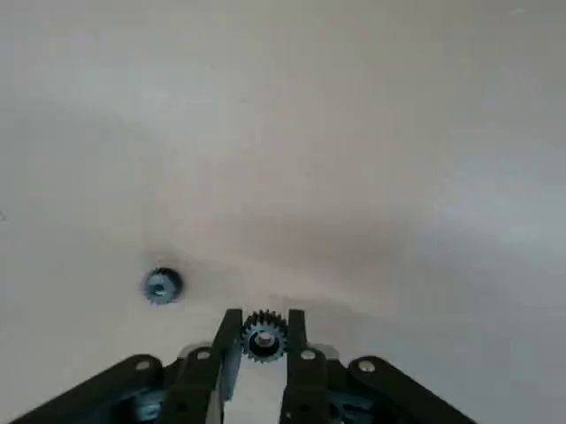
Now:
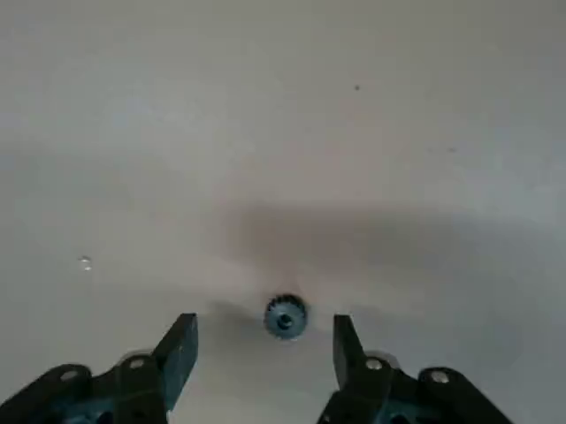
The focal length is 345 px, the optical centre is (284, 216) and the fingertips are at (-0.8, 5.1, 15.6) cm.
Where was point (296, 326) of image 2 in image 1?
[168, 294]
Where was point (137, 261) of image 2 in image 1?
[45, 222]
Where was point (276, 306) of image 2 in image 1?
[154, 277]
